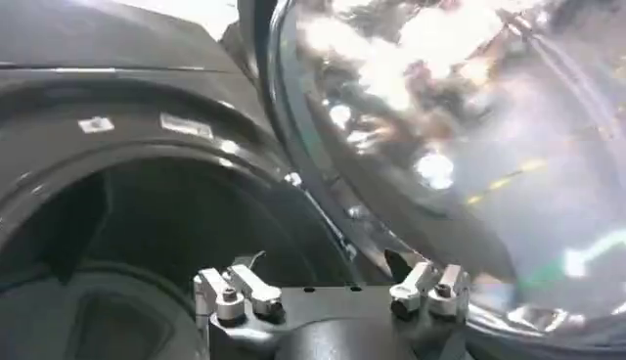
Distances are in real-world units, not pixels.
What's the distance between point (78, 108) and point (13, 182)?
approximately 4.5 inches
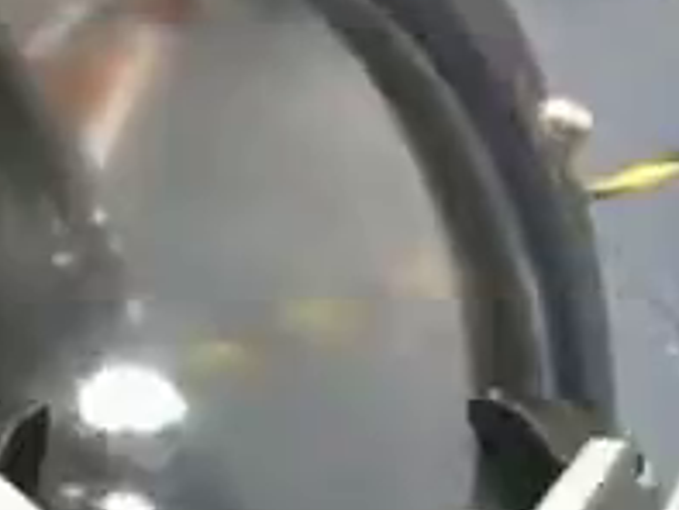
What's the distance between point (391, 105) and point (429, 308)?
approximately 3.6 inches
